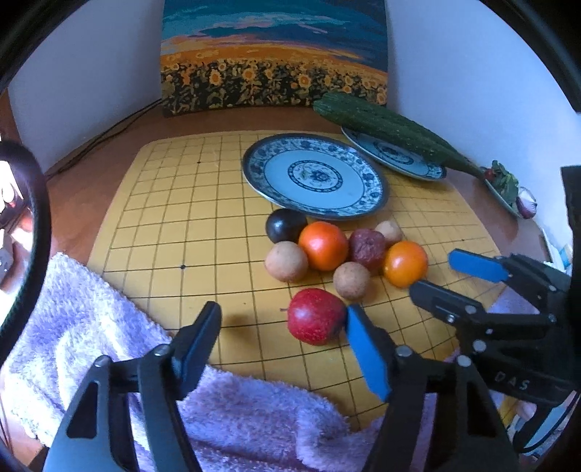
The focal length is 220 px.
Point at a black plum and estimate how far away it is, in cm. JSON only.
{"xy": [285, 224], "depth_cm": 14.9}
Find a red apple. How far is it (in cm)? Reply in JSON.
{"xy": [314, 316], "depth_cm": 10.7}
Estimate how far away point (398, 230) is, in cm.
16.1
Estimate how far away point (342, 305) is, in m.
0.112
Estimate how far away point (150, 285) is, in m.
0.134
